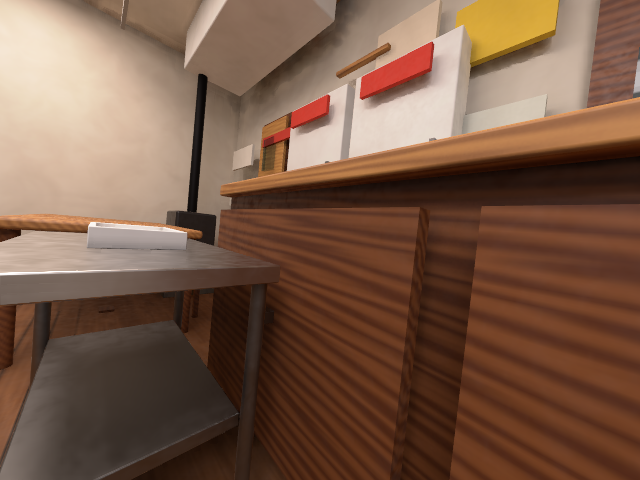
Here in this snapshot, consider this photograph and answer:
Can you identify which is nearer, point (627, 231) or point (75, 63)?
point (627, 231)

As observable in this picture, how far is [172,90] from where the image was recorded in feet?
10.198

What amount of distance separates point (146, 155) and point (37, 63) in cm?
111.3

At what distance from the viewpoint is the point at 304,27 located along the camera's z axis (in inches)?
80.99

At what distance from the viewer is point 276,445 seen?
0.741m

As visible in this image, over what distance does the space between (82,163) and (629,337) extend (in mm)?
3898

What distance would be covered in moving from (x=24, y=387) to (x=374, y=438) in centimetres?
163.4

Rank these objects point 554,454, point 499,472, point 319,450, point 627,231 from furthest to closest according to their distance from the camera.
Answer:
1. point 319,450
2. point 499,472
3. point 554,454
4. point 627,231

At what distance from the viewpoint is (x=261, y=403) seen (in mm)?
816

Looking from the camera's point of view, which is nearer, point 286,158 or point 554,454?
point 554,454

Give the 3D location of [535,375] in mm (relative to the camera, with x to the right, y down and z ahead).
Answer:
(295, 185, 323)

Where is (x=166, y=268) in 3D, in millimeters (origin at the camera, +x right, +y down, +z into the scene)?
(-312, 58, 480)

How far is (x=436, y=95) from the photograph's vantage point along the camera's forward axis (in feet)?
4.257

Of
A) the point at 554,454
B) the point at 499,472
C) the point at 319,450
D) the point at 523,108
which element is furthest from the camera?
the point at 523,108

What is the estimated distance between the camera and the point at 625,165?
0.333 meters

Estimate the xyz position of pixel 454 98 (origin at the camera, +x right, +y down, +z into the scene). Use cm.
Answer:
(70.1, -73.7, 123.1)

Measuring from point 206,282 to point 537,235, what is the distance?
0.603 meters

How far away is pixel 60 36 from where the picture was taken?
7.935ft

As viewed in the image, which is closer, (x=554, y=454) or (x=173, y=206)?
(x=554, y=454)

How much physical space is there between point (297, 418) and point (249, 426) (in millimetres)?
135

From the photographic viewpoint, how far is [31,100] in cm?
232.8

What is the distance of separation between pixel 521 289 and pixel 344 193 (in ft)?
1.569

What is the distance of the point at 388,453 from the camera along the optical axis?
471 millimetres
